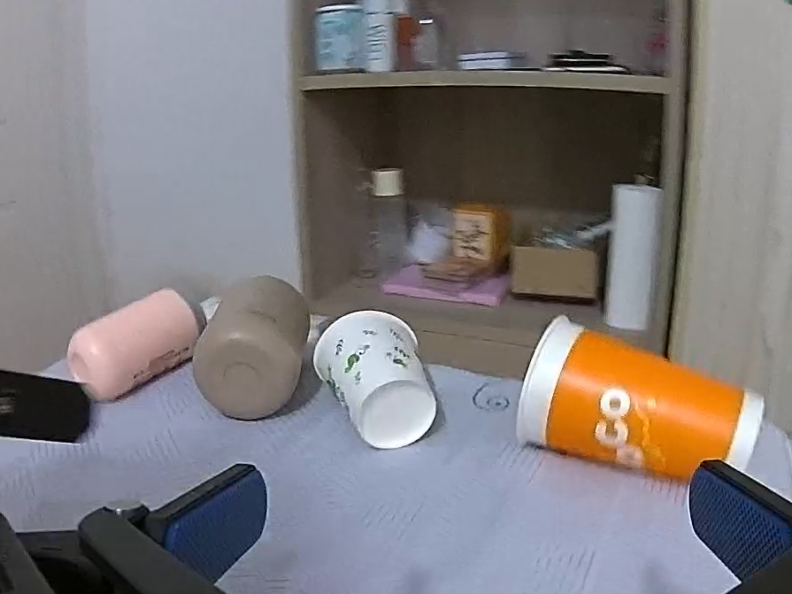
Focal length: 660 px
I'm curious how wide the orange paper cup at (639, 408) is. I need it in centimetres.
6.9 cm or so.
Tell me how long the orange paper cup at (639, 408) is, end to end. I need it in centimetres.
It measures roughly 13.8 cm.
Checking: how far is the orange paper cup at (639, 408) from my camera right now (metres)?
Roughly 0.359 m.
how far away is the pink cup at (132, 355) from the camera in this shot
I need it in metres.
Close to 0.450 m.
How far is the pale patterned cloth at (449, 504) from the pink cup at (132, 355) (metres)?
Close to 0.272 m.
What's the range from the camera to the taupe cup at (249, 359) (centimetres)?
Somewhere near 41.5 cm.
